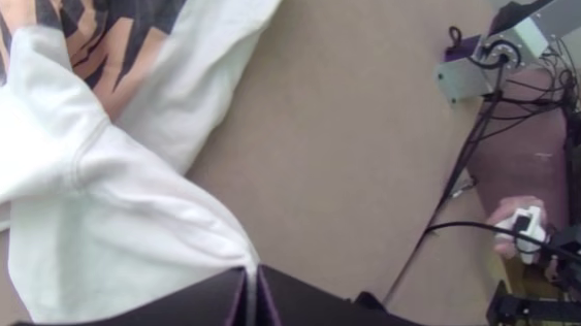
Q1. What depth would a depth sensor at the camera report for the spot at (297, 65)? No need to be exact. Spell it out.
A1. three hundred eighteen millimetres

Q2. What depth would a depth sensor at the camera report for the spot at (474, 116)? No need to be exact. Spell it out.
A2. four hundred eighty-two millimetres

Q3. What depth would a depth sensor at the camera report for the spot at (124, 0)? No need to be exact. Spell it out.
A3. two hundred twenty-three millimetres

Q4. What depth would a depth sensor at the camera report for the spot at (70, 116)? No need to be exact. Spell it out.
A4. one hundred forty-five millimetres

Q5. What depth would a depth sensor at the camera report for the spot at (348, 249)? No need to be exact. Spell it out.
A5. three hundred thirty-nine millimetres

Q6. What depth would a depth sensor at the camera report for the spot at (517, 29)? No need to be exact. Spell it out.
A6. three hundred fourteen millimetres

